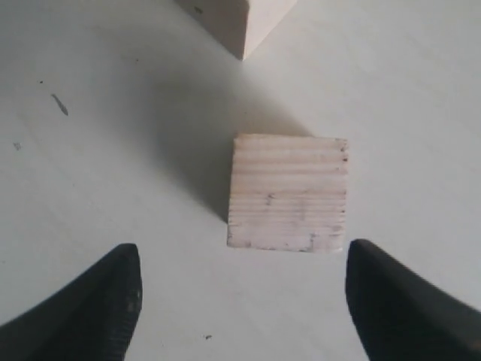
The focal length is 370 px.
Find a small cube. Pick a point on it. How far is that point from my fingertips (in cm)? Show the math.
Where the fingertips would meet: at (244, 270), depth: about 12.0 cm
Small cube: at (289, 187), depth: about 16.1 cm
Ahead = object depth - fingertip depth = 16.1 - 12.0 = 4.1 cm
Right of the fingertips: about 2.0 cm
Down from the fingertips: about -2.4 cm
Distance = sqrt(ahead^2 + right^2 + down^2) = sqrt(4.1^2 + 2.0^2 + (-2.4)^2) = 5.2 cm
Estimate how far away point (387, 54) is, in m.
0.213
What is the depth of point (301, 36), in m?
0.212
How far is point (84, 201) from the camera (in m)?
0.210
